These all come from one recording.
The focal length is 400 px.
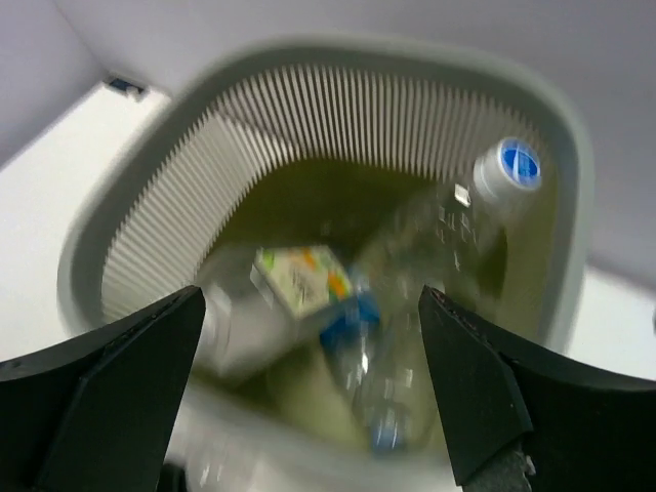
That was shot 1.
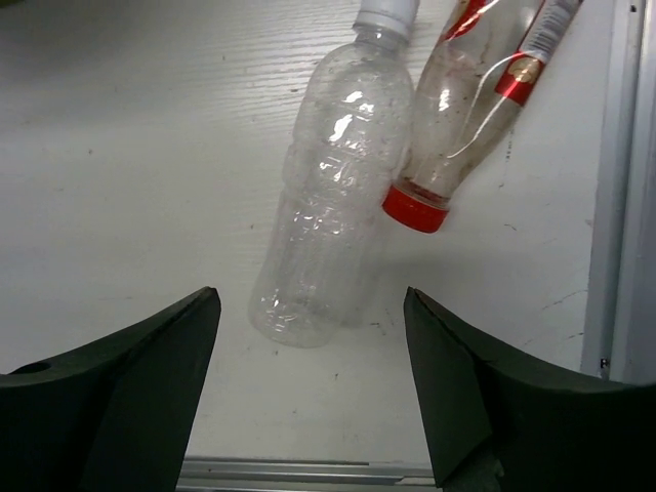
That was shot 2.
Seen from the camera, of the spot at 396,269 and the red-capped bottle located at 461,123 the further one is the spot at 396,269.
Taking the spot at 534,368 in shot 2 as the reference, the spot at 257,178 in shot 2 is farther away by twenty centimetres.
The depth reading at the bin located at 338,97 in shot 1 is thirty centimetres.
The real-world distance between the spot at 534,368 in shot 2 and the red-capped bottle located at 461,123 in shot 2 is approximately seventeen centimetres.
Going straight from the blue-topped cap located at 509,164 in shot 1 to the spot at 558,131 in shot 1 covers three centimetres.
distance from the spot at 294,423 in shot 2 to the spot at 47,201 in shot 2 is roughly twenty-seven centimetres
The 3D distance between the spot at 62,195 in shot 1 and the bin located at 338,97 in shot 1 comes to fifty-eight centimetres.
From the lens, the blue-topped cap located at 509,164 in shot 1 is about twenty-two centimetres away.
